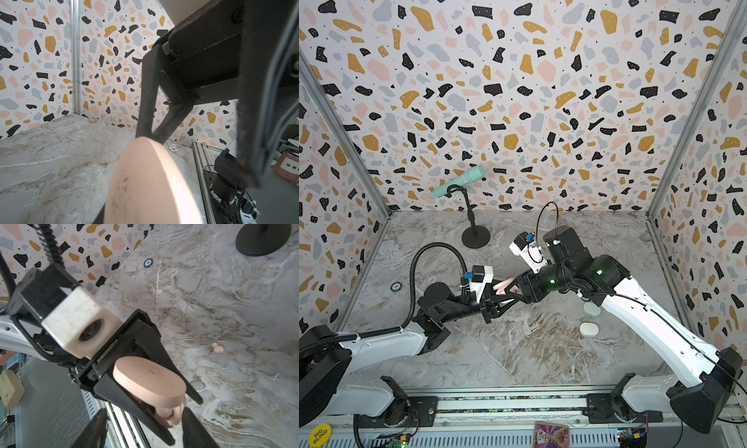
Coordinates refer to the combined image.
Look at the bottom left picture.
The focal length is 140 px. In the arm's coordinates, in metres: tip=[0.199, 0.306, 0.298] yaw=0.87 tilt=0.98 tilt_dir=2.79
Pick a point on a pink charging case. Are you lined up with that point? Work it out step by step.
Pink charging case: pixel (148, 375)
Going straight down, the gripper lands at: (198, 405)
Error right in the image: about 0.003 m
Error up in the image: about 0.025 m
Image right, in the arm's axes = (cos(yaw), sin(yaw)) = (cos(0.87), sin(0.87)) = (0.645, 0.764)
Image up, in the arm's axes = (-sin(yaw), cos(yaw)) = (-0.764, 0.645)
Move = error right * image right + error up * image up = 0.003 * (0.645, 0.764) + 0.025 * (-0.764, 0.645) = (-0.017, 0.018) m
Goal = tip + move = (0.199, 0.306) + (-0.017, 0.018) = (0.182, 0.324) m
Length of the move = sqrt((-0.017)^2 + 0.018^2) = 0.025 m
Lined up (within 0.02 m)? 0.025 >= 0.02, so no
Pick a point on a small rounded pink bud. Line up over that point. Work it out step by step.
Small rounded pink bud: pixel (218, 348)
Going straight down, the gripper lands at: (198, 405)
Error right in the image: about 0.065 m
Error up in the image: about 0.115 m
Image right, in the arm's axes = (cos(yaw), sin(yaw)) = (cos(0.87), sin(0.87)) = (0.645, 0.764)
Image up, in the arm's axes = (-sin(yaw), cos(yaw)) = (-0.764, 0.645)
Move = error right * image right + error up * image up = 0.065 * (0.645, 0.764) + 0.115 * (-0.764, 0.645) = (-0.046, 0.124) m
Goal = tip + move = (0.199, 0.306) + (-0.046, 0.124) = (0.153, 0.430) m
Length of the move = sqrt((-0.046)^2 + 0.124^2) = 0.132 m
Already lined up (within 0.02 m)? 0.132 >= 0.02, so no
